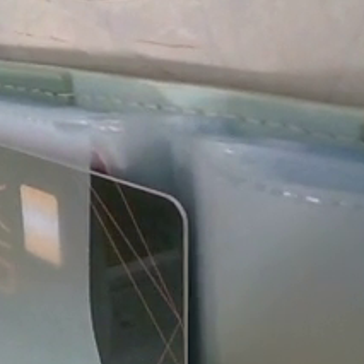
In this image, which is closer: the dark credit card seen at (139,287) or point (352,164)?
point (352,164)

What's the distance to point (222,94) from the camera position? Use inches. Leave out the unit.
3.3

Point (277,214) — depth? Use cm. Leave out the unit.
7.6

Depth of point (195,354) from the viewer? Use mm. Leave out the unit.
89

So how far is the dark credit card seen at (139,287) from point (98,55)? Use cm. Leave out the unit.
3.3

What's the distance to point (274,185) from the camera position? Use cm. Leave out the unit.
7.6

